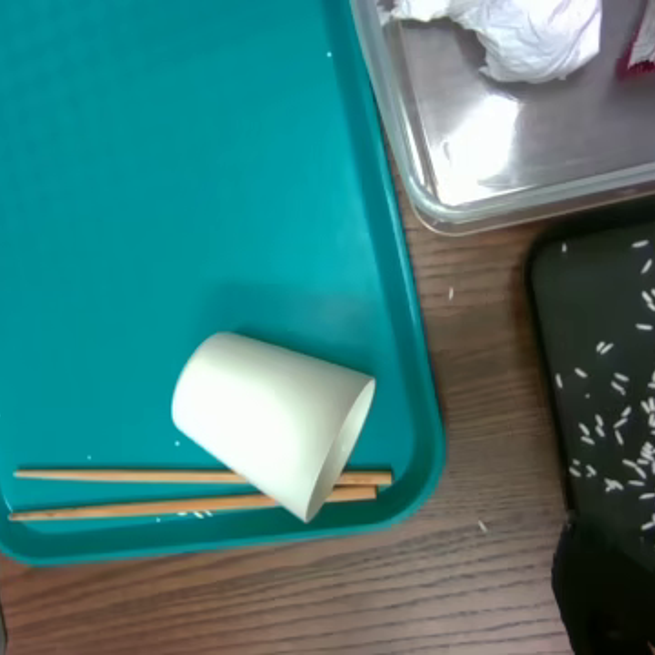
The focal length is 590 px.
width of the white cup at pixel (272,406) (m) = 0.063
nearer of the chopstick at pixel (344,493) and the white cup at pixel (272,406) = white cup
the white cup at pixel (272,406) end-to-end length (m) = 0.098
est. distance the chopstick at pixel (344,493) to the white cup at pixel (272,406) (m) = 0.087
